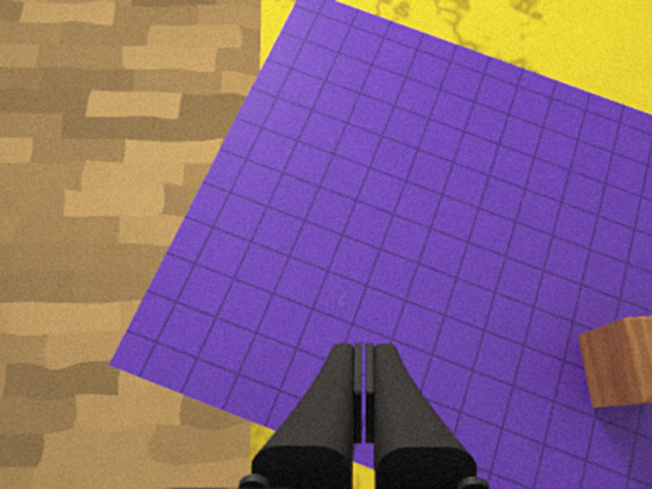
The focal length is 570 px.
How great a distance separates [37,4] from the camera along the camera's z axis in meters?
1.073

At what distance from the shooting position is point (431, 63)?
283 millimetres

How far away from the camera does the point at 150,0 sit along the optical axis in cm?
108.8

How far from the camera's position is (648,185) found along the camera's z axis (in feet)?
0.874

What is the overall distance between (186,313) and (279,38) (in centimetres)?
14.2

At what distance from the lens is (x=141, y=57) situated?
104.6cm

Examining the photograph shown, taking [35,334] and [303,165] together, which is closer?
[303,165]

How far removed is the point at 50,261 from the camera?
3.009ft

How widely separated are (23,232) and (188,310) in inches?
31.96

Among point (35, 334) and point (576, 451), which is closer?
point (576, 451)

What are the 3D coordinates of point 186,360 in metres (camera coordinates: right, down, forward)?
(-0.056, 0.046, 0.232)

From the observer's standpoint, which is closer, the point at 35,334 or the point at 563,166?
the point at 563,166

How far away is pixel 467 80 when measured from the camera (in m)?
0.281

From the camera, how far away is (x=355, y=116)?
0.891ft

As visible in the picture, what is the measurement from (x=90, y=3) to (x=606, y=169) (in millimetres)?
1073

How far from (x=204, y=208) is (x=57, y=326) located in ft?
2.415

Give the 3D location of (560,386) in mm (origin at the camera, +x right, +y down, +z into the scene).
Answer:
(98, 59, 234)
